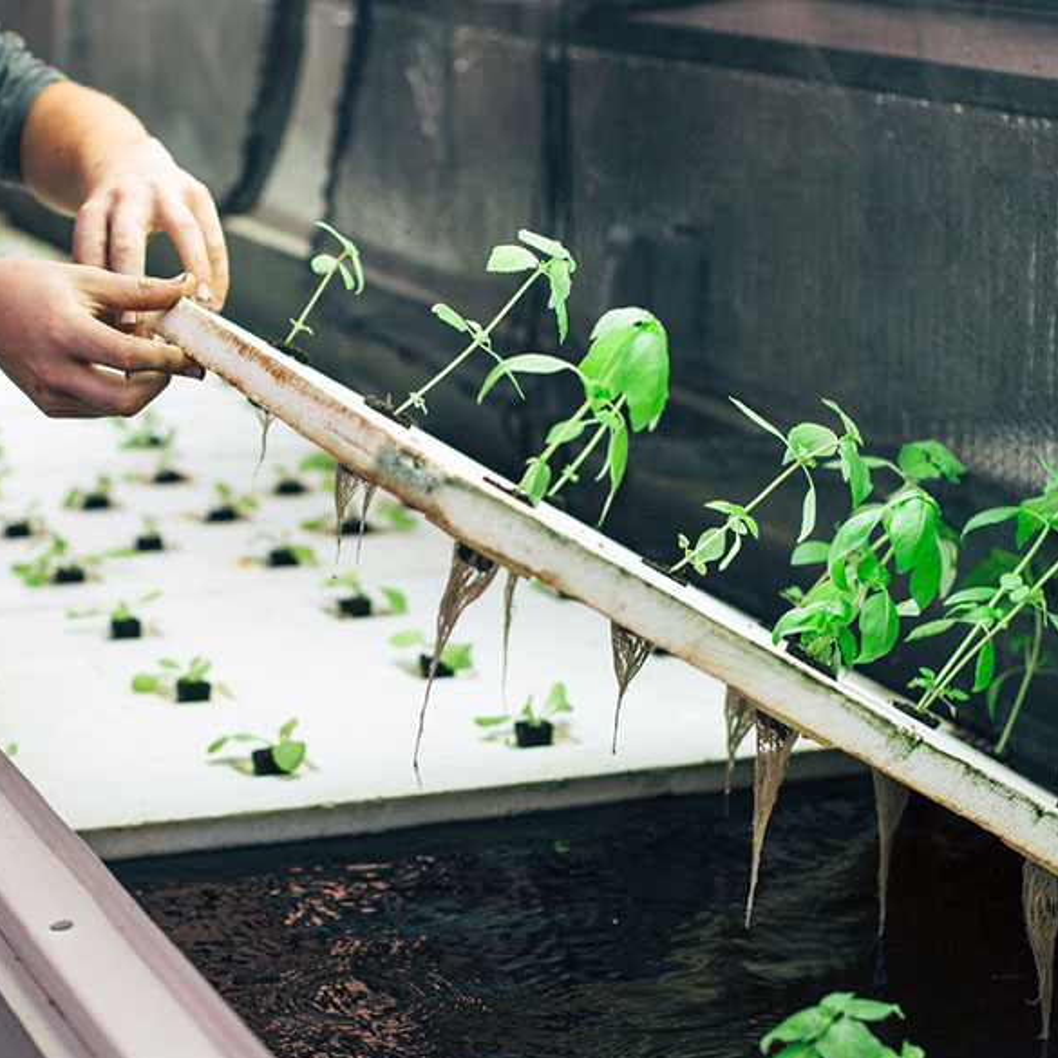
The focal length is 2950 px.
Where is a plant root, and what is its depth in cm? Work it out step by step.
Position in the image: (445, 617)
Edges: (415, 778), (472, 552)
Size in pixels = sqrt((472 - 415)^2 + (778 - 552)^2) = 233 px
Real size: about 13.5 cm
Distance from the camera = focal length * real size / size in pixels = 2950 * 13.5 / 233 = 170.9 cm
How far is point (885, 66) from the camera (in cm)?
229.1
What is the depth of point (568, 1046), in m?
1.887
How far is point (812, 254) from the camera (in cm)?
243.4
